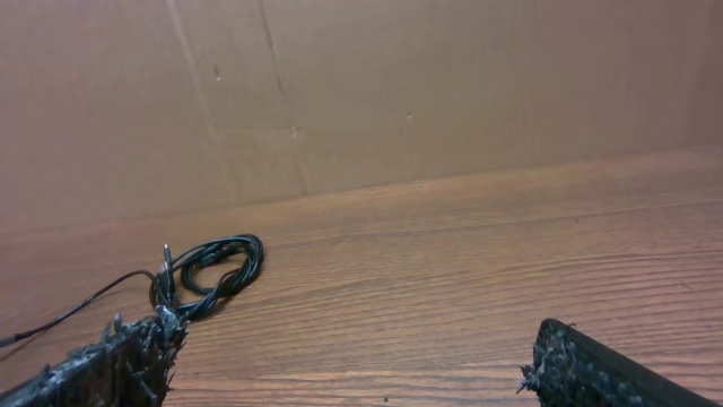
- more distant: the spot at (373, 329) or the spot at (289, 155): the spot at (289, 155)
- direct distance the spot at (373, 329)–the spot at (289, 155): 0.372m
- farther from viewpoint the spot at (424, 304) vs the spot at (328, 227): the spot at (328, 227)
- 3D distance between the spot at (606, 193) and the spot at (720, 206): 0.107m
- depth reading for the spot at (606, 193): 0.475m
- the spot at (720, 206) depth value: 0.409m
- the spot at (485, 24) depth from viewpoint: 0.515m
